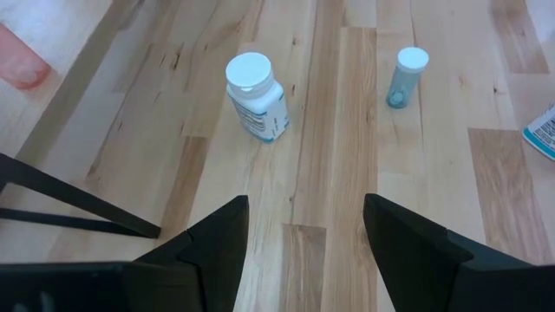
larger camera distance the white bottle at pixel column 256, row 95 or the point at column 466, row 255:
the white bottle at pixel column 256, row 95
the point at column 106, row 212 range from camera:
0.20 m
the point at column 333, row 88 observed depth:
0.32 m
